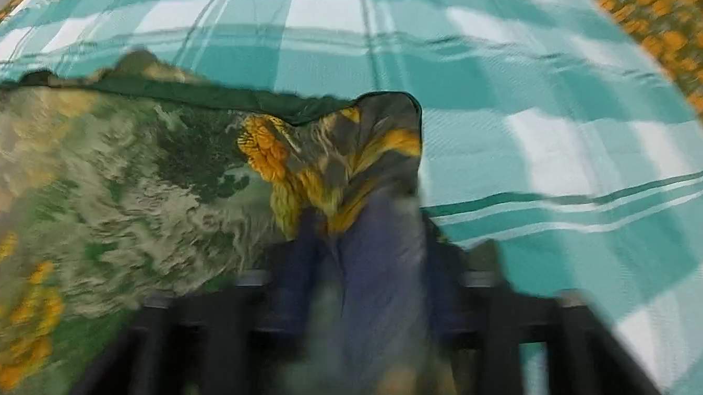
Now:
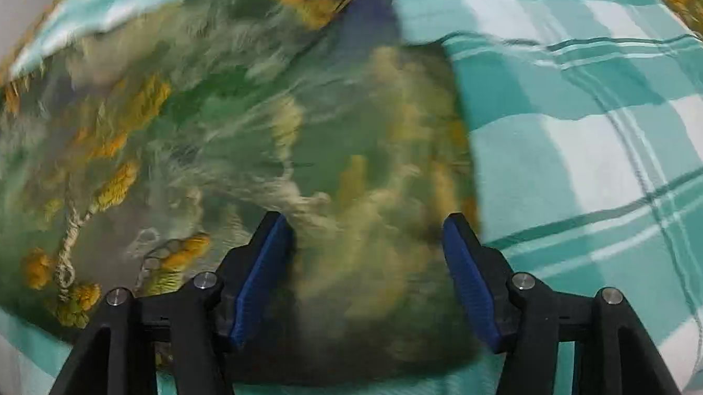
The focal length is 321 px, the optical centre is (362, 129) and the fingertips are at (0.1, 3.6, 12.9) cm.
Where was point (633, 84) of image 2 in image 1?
[671, 242]
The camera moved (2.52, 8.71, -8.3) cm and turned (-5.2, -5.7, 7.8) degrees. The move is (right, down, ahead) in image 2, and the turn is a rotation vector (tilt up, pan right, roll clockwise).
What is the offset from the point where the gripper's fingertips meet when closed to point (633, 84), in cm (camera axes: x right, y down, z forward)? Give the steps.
Same point in image 1: (671, 242)
Lens distortion: too large to triangulate
Estimated depth ≈ 20.3 cm
Right of the camera ≈ 23.6 cm
Down from the camera ≈ -3.9 cm
Offset = (right, down, depth) - fingertips = (23.6, -3.9, 20.3) - (0.1, 3.6, 12.9) = (23.5, -7.5, 7.4) cm
Between the fingers? no
